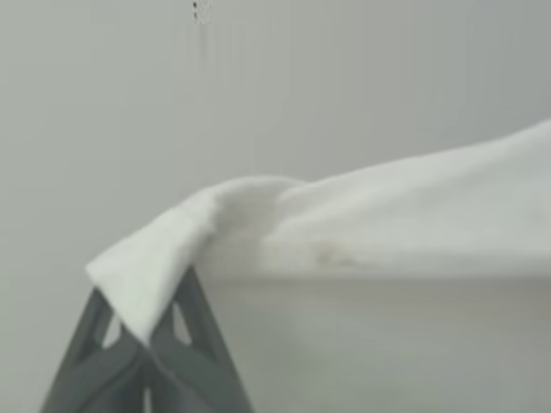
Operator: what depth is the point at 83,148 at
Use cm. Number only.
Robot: 60.9
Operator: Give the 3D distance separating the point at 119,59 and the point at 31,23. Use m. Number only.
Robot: 0.094
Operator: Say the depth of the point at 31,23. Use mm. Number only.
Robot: 592
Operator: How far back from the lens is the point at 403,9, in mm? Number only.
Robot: 680
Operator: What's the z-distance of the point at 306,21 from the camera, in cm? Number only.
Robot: 65.7
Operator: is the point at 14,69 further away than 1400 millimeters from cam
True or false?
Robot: False.
